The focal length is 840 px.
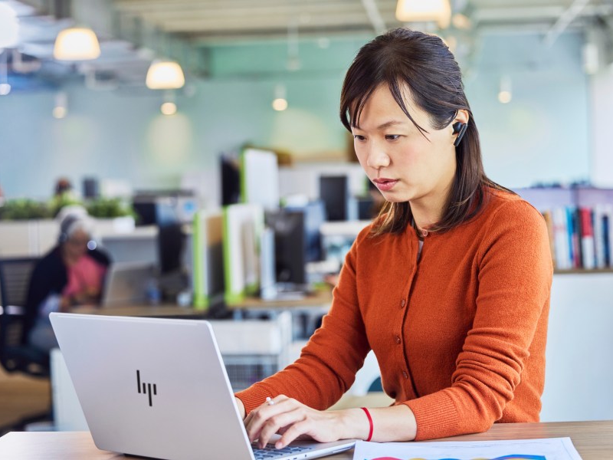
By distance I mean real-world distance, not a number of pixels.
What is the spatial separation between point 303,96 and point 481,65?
9.23ft

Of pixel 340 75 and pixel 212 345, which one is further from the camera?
pixel 340 75

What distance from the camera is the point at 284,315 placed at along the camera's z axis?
395 cm

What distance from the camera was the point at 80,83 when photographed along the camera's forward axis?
14.0m

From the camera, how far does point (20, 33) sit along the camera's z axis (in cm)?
1001

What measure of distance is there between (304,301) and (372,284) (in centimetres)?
249

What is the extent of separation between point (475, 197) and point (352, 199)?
5.97 meters

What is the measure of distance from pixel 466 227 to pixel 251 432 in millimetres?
565

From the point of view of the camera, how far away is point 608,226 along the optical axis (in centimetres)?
324

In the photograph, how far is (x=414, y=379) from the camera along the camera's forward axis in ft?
5.20

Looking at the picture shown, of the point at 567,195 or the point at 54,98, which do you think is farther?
the point at 54,98

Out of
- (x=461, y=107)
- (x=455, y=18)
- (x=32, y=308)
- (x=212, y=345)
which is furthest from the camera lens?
(x=455, y=18)

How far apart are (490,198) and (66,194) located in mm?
8469

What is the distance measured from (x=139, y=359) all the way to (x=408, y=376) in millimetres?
591

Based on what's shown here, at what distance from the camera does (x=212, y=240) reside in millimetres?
4105

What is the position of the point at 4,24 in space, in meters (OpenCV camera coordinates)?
(-2.99, -2.03, 8.44)

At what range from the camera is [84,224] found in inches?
188

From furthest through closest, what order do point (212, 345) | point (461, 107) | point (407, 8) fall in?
point (407, 8)
point (461, 107)
point (212, 345)

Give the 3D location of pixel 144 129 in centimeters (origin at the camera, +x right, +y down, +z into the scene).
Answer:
(-264, -165, 1384)

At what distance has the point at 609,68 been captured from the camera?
1214 cm

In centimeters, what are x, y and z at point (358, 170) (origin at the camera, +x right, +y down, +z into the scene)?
(72, -81, 1147)

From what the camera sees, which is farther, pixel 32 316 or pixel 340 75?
pixel 340 75

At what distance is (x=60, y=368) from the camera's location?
3582 mm
